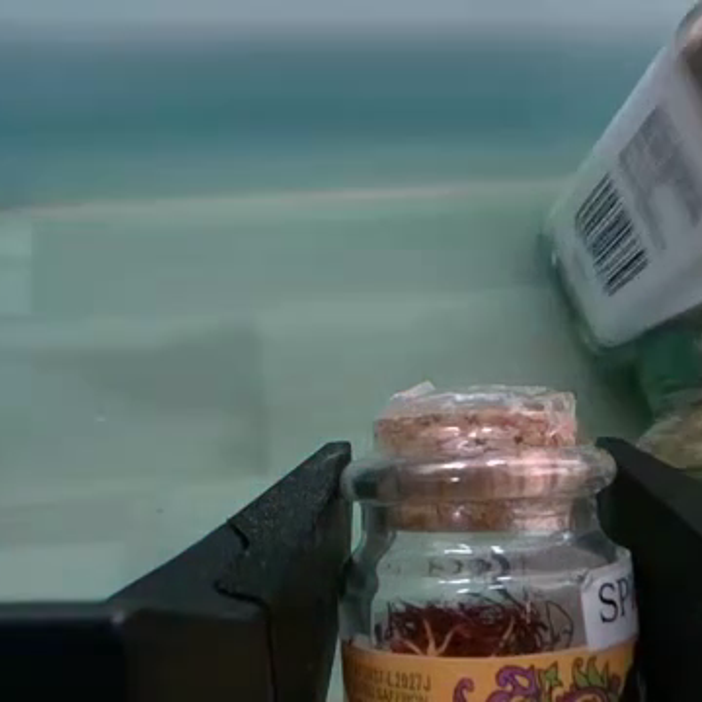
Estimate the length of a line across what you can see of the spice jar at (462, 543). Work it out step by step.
True span ~ 3.2 cm
Endpoints: (359, 543), (615, 543)
Span in the image = 615 - 359 = 256 px
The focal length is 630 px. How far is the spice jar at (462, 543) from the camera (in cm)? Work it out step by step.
Distance = focal length * true span / span in the image = 630 * 3.2 / 256 = 7.9 cm
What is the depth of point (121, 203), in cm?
16.4
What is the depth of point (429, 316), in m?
0.168
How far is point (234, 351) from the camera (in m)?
0.158
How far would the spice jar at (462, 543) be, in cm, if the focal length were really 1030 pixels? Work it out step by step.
Distance = focal length * true span / span in the image = 1030 * 3.2 / 256 = 12.9 cm
